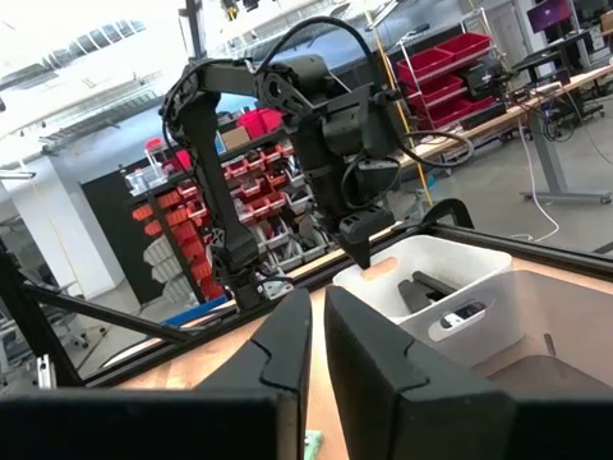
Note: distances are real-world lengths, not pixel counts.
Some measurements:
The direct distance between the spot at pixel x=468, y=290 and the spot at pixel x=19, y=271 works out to 0.7 m.
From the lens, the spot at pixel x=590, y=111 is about 4.2 m away.
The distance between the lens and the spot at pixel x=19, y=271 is 0.7 m.
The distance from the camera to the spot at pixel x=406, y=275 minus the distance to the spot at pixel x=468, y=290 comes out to 0.2 m.
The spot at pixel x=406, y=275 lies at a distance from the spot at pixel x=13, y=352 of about 3.9 m.
